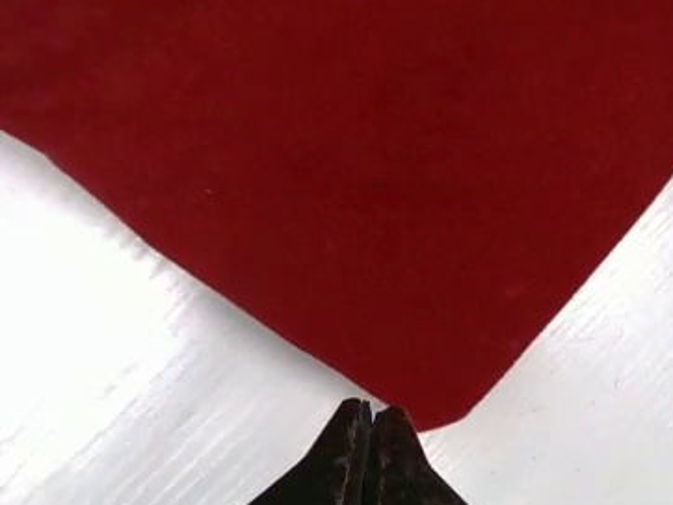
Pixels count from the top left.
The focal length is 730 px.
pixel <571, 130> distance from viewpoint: 20.8 cm
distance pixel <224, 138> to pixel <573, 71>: 10.0 cm
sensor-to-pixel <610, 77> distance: 21.0 cm
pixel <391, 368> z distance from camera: 20.8 cm
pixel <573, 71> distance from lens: 20.9 cm
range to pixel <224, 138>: 20.0 cm
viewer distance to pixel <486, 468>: 22.6 cm
